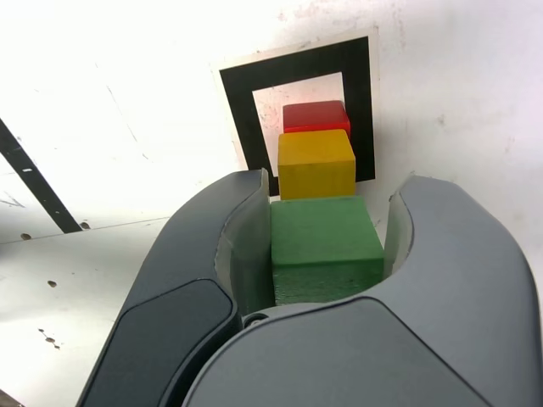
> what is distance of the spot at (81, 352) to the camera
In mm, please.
434 mm
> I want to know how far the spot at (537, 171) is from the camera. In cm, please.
25.7 cm
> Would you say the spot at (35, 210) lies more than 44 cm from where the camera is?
no
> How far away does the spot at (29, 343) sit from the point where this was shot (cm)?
42.6 cm
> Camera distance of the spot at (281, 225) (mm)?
135 mm
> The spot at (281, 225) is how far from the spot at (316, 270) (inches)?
1.0 in
